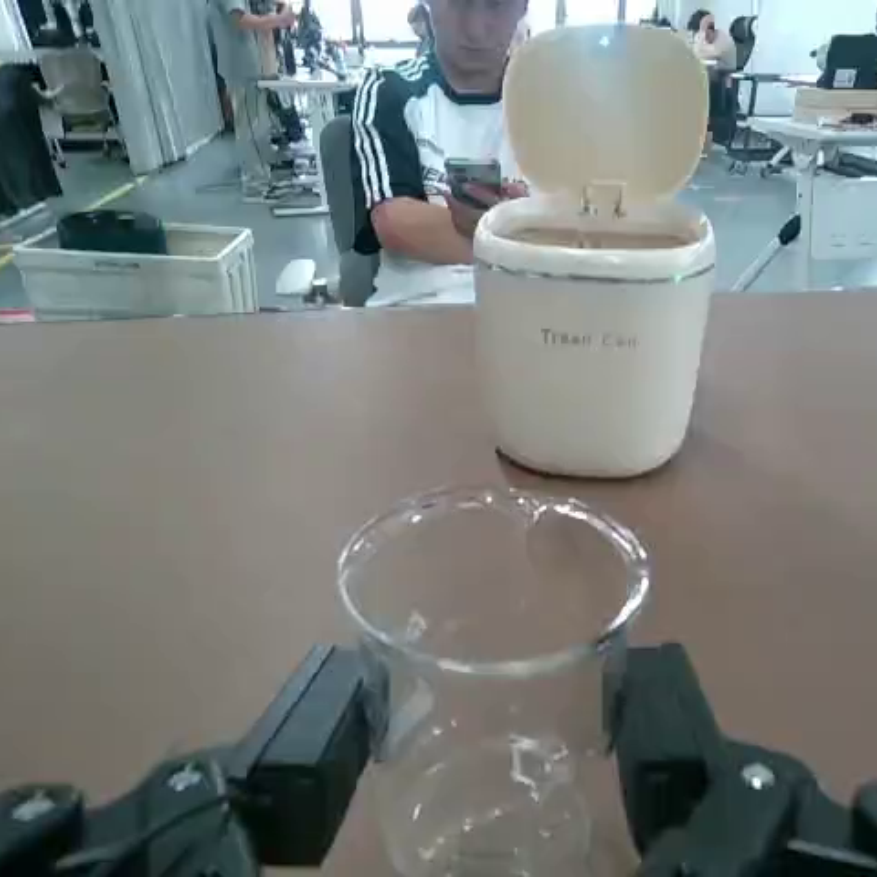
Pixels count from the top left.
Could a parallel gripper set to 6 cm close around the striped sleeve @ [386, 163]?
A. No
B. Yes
A
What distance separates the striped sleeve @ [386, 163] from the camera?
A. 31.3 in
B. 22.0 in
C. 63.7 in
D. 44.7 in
D
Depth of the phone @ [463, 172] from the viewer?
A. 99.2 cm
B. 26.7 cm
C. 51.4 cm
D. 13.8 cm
A
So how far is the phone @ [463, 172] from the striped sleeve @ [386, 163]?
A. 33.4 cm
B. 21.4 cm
B
